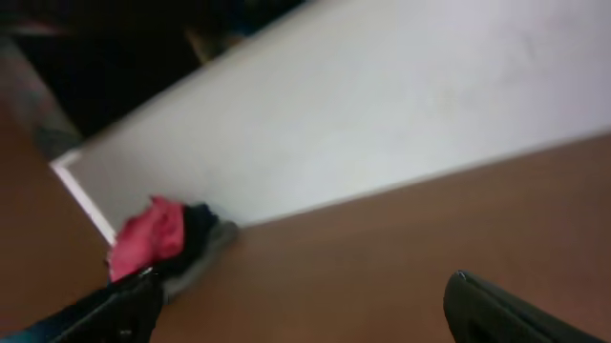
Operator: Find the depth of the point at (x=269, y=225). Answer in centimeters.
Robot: The depth is 73.2 cm.
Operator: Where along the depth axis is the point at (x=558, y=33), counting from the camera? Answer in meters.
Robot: Around 0.453 m.
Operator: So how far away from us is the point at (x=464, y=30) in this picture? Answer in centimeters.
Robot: Somewhere near 48.8 cm.
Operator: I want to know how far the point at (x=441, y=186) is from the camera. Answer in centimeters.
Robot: Roughly 54.1 cm.
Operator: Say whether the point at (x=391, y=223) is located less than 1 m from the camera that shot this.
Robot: yes
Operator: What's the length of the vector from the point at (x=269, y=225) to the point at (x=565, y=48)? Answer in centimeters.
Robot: Looks like 62.7 cm.
